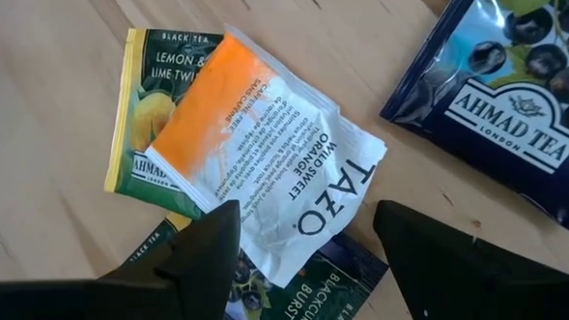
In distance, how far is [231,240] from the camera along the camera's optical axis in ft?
0.295

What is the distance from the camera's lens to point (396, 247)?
0.094 meters

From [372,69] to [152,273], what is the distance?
102 mm

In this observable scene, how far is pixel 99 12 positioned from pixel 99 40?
1.3cm

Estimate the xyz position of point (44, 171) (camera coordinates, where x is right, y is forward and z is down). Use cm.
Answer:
(-12.8, 16.7, 0.6)

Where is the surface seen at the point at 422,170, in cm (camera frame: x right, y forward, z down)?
(5.1, 11.6, 0.4)

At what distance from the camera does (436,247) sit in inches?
2.95

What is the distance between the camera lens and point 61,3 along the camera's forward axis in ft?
0.508

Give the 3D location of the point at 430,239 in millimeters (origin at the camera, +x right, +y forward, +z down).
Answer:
(36, 77, 20)

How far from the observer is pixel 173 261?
0.064 m

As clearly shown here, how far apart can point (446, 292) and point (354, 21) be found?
0.098 metres

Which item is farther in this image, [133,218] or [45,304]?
[133,218]

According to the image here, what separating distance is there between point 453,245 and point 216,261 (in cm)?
5.7

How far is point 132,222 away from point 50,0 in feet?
0.391

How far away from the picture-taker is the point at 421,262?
8.1 cm

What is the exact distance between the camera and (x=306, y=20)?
126 millimetres

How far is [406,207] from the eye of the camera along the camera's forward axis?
3.91 inches

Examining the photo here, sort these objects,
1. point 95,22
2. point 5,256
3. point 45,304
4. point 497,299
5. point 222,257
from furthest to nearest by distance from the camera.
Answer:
point 5,256 > point 95,22 > point 222,257 > point 497,299 > point 45,304

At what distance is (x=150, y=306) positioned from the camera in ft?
0.156

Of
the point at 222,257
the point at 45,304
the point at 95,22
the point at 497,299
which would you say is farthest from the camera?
the point at 95,22

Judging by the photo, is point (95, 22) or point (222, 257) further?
point (95, 22)

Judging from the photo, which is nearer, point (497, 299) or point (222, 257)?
point (497, 299)

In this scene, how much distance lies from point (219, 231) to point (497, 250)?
0.212 feet
